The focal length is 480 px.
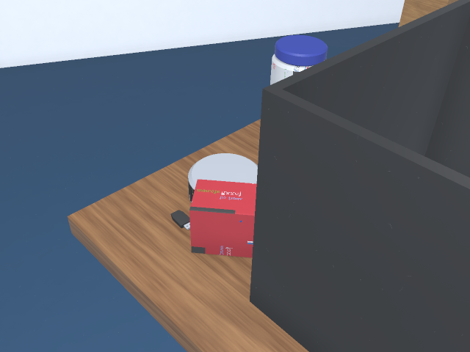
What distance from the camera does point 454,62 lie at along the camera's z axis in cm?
50.9

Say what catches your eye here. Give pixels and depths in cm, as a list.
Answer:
- box (222,218): 46.0 cm

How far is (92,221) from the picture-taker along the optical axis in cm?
52.9

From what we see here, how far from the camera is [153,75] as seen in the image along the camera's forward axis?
270.5 centimetres

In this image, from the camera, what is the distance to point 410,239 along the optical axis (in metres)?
0.275

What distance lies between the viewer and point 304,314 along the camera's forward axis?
390 mm

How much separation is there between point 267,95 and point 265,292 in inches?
7.38

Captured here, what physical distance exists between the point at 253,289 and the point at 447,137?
0.296 m

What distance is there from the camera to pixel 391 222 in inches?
11.05

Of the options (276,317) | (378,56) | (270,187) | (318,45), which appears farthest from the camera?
(318,45)

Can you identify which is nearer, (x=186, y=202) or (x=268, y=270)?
(x=268, y=270)

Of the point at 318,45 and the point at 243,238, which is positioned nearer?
the point at 243,238

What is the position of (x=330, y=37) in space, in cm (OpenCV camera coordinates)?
(63.2, -92.5, 320.1)

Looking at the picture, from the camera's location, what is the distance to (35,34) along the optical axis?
2.694m

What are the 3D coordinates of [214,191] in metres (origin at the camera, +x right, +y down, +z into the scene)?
(-0.020, 0.015, 0.481)

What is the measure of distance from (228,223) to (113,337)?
106.4 centimetres

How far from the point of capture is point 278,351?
16.05 inches

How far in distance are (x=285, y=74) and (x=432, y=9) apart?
103.16 inches
